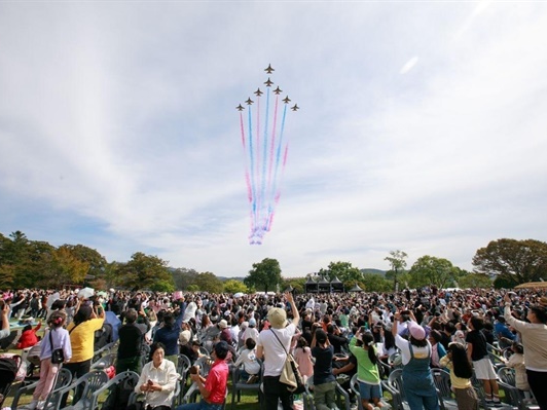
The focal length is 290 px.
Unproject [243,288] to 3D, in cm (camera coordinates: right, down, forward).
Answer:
(-776, 2128, 7237)

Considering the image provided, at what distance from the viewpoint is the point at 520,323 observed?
14.3 ft

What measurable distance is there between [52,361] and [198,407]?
2514mm

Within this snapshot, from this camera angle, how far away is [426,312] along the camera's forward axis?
1379 cm

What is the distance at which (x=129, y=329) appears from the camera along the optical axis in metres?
5.15

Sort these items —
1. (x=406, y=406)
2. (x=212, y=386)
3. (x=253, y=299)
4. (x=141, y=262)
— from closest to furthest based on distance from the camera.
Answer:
1. (x=212, y=386)
2. (x=406, y=406)
3. (x=253, y=299)
4. (x=141, y=262)

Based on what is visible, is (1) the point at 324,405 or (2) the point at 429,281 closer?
(1) the point at 324,405

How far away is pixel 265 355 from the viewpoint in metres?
3.95

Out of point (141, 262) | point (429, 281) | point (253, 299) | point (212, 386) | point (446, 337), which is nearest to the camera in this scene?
point (212, 386)

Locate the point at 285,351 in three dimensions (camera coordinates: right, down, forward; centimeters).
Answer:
(16, 203, 393)

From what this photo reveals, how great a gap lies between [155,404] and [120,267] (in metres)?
55.3

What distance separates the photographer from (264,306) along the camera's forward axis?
1842cm

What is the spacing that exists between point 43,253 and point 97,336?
53.1 m

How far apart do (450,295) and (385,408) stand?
29625 millimetres

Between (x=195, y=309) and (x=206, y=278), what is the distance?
209 feet

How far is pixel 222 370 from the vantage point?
12.8ft

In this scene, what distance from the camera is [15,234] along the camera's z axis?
161 ft

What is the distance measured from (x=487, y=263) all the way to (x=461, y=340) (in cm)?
6715

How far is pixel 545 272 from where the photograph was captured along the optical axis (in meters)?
53.7

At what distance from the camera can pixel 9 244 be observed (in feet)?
152

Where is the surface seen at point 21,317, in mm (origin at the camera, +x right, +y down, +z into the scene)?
(-14503, 6467, 16224)

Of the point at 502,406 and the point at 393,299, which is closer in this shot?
the point at 502,406

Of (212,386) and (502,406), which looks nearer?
(212,386)
